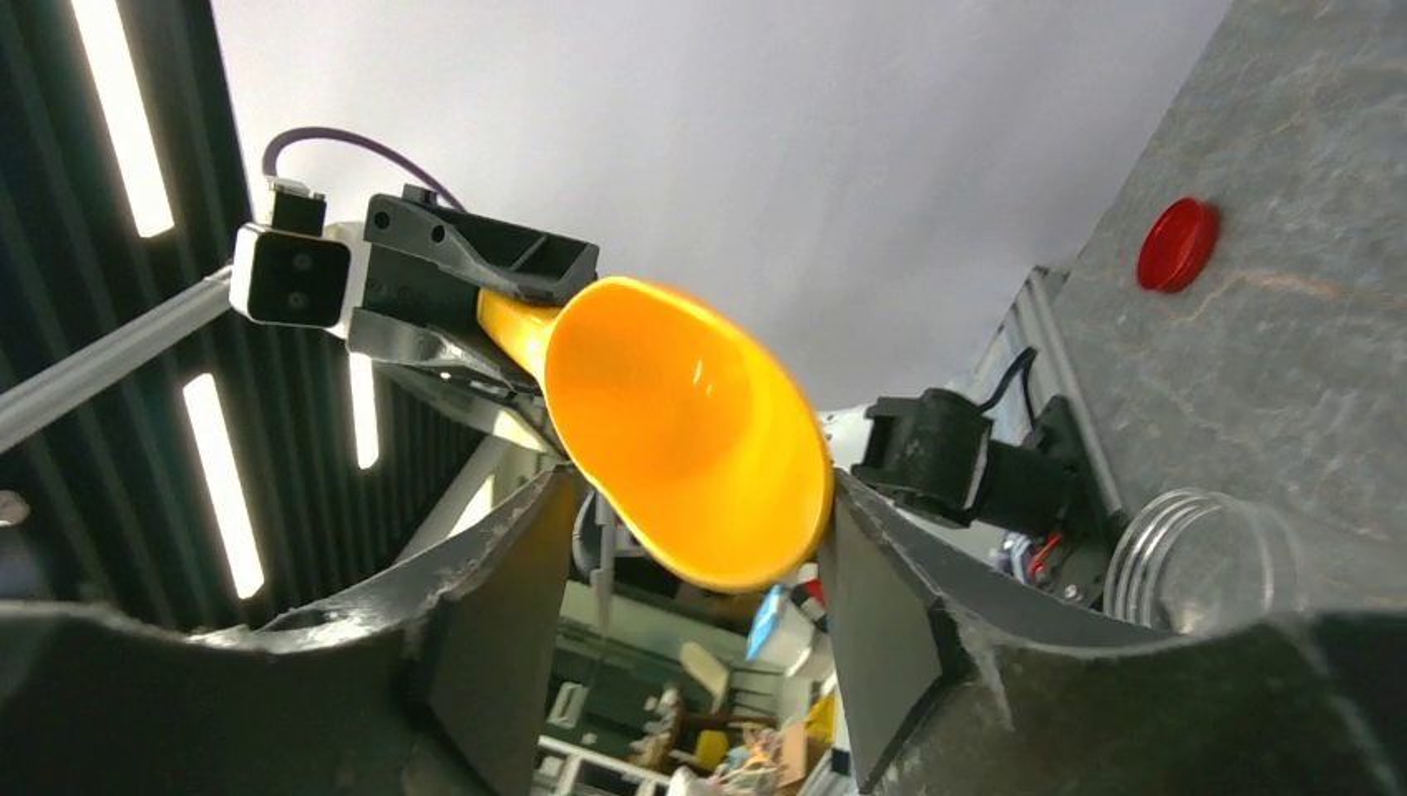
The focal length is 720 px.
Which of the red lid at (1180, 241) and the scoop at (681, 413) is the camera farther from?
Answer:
The red lid
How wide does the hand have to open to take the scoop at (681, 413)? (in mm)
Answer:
51 millimeters
